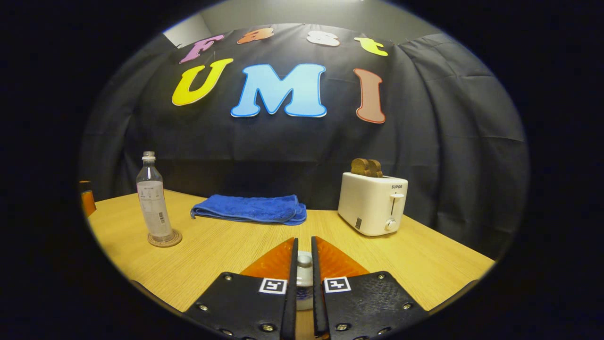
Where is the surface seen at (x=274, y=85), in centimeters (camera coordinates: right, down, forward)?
(-10.6, -38.1, 47.8)

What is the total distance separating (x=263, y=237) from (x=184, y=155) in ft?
1.66

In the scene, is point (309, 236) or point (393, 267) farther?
point (309, 236)

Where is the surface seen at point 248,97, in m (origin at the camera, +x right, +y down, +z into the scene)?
(-0.201, -0.326, 0.472)

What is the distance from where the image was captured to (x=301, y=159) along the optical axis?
51.7 cm

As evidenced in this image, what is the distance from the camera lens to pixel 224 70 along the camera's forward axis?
0.45 meters

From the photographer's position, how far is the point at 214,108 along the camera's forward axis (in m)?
0.46

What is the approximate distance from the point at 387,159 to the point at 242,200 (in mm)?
585

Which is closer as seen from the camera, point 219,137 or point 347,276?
point 347,276

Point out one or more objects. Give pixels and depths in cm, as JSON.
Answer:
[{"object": "teapot lid", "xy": [304, 259], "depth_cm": 9.9}]

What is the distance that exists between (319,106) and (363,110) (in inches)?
7.19

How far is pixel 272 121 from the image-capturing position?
19.32 inches

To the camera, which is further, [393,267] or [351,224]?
[351,224]

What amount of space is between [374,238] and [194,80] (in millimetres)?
974

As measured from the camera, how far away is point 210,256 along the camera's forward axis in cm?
20.2

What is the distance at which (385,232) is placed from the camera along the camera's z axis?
0.31 meters

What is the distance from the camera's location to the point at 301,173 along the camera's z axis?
525mm

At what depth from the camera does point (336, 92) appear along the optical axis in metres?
0.50
